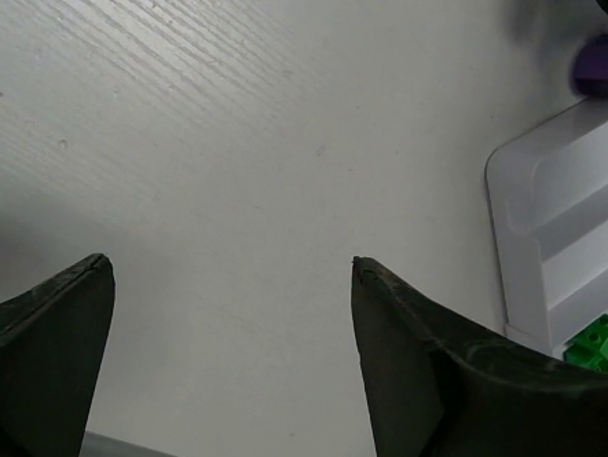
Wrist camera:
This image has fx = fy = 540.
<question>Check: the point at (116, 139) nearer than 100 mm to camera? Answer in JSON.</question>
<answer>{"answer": false}</answer>
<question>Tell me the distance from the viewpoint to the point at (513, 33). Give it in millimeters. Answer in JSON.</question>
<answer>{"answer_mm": 370}</answer>
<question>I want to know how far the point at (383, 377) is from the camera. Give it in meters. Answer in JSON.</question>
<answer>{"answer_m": 0.116}</answer>
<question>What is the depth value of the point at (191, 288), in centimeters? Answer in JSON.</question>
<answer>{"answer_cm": 29.9}</answer>
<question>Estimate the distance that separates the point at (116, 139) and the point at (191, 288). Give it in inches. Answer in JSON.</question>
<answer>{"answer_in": 3.7}</answer>
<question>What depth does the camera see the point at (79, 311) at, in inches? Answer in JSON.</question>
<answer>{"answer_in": 4.6}</answer>
